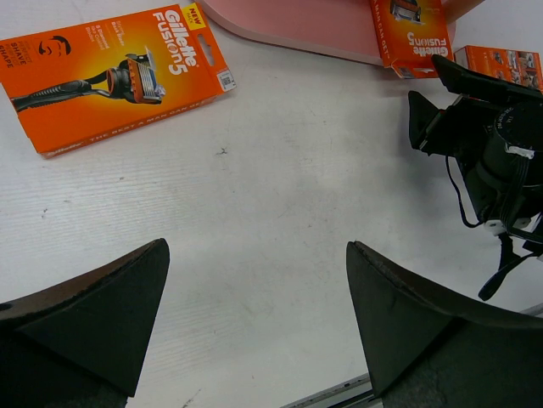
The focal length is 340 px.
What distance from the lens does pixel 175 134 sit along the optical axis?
347mm

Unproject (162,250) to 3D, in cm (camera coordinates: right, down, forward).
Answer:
(-4.6, 1.8, 14.2)

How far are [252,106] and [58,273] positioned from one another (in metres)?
0.258

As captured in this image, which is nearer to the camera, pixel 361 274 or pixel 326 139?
pixel 361 274

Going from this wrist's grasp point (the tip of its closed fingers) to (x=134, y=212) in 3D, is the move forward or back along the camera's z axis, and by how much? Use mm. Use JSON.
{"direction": "forward", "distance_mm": 175}

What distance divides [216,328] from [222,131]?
20.9 centimetres

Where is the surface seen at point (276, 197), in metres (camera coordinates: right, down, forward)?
(0.007, -0.012, 0.383)

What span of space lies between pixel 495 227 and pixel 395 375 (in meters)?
0.304

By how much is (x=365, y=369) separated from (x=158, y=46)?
428mm

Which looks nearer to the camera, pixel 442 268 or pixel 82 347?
pixel 82 347

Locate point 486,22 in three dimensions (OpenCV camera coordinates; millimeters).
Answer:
(364, -310, 553)

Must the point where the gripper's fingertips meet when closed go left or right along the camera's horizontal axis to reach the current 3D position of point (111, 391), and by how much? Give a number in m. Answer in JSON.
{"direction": "left", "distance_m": 0.041}

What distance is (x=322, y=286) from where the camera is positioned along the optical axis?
39.4cm

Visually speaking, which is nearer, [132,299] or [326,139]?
[132,299]

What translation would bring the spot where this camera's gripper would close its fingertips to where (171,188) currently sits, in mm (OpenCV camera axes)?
(-95, -37, 191)

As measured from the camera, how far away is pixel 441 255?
1.538 ft

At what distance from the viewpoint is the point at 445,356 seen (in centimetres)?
6.7

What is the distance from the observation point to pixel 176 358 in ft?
1.070

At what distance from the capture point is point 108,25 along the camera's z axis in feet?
1.008

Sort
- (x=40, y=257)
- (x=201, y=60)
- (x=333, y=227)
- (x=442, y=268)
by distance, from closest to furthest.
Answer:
(x=40, y=257) < (x=201, y=60) < (x=333, y=227) < (x=442, y=268)

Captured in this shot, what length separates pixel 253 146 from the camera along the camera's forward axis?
0.378m

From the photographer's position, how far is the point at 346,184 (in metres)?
0.420

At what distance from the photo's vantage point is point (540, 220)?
29.6 cm

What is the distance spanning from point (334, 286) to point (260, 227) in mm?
117

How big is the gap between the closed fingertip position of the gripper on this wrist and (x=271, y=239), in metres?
0.228

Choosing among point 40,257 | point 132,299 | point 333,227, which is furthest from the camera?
point 333,227

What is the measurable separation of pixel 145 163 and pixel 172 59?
0.106 metres
